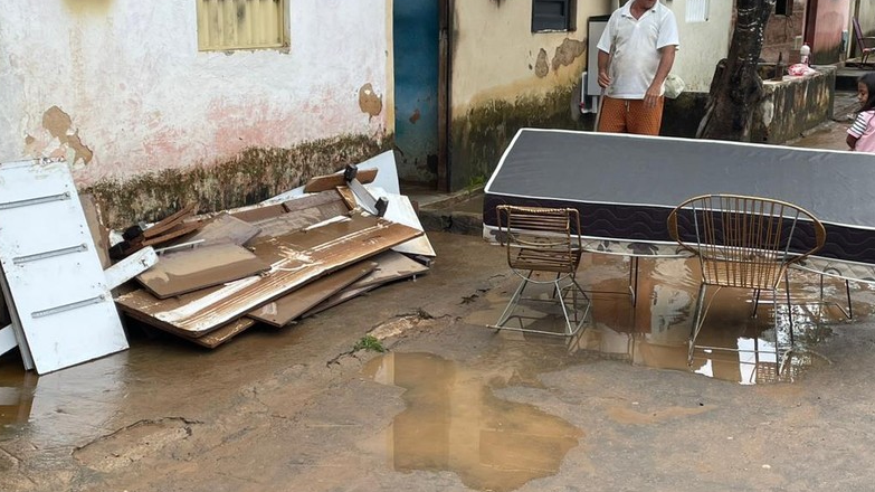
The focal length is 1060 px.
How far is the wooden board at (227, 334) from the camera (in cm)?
562.9
